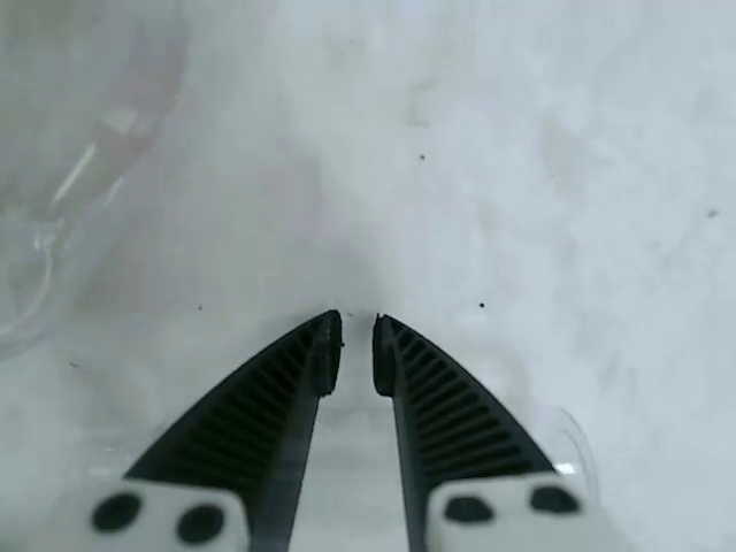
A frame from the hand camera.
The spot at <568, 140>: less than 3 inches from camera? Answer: No.
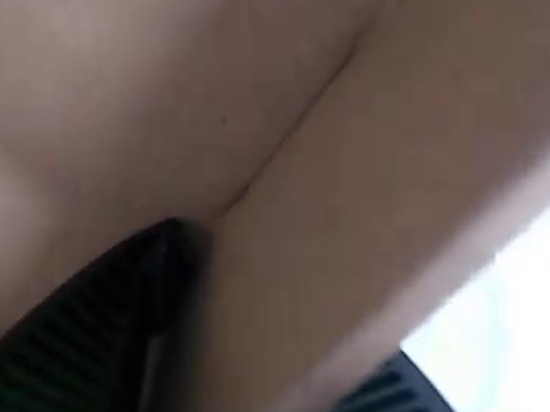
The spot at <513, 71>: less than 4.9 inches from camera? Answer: Yes.
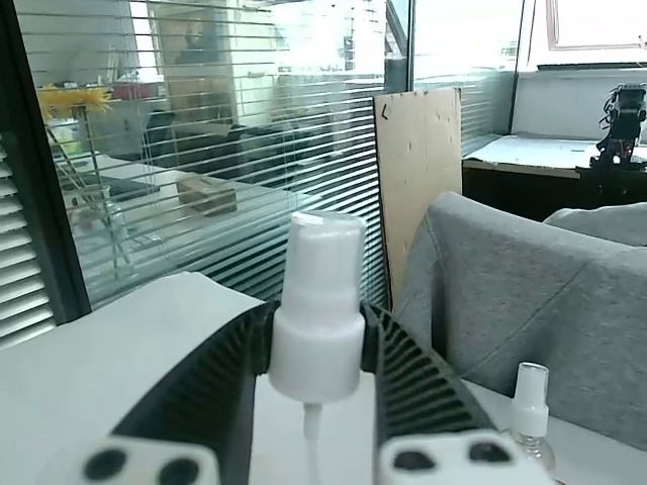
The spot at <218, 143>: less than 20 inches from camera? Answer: No.
